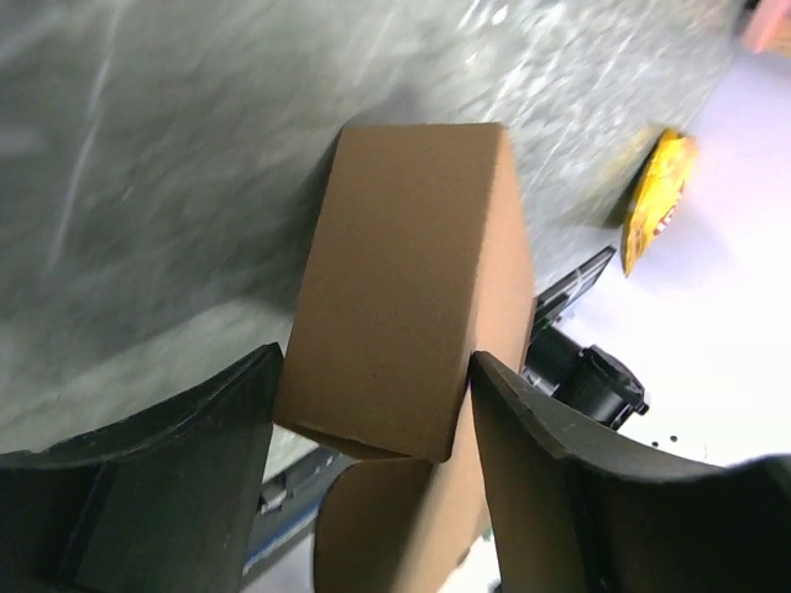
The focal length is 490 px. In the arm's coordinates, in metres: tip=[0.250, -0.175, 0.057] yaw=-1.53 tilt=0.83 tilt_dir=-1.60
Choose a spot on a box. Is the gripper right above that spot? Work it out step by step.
Box: at (418, 281)
Going straight down, the gripper lands at: (274, 272)
Offset right in the picture ≈ 0.015 m
Offset up in the picture ≈ 0.026 m
Picture right, in the arm's axes = (cos(yaw), sin(yaw)) = (cos(-1.53), sin(-1.53)) = (0.041, -0.999)
Picture up, in the arm's axes = (-sin(yaw), cos(yaw)) = (0.999, 0.041)
Move = offset right × picture right + offset up × picture up = 0.015 × (0.041, -0.999) + 0.026 × (0.999, 0.041) = (0.027, -0.014) m
New position = tip + move = (0.250, -0.175) + (0.027, -0.014) = (0.277, -0.189) m
Distance to move = √(0.027² + (-0.014)²) = 0.030 m
Lined up (within 0.02 m)? 0.030 ≥ 0.02, so no
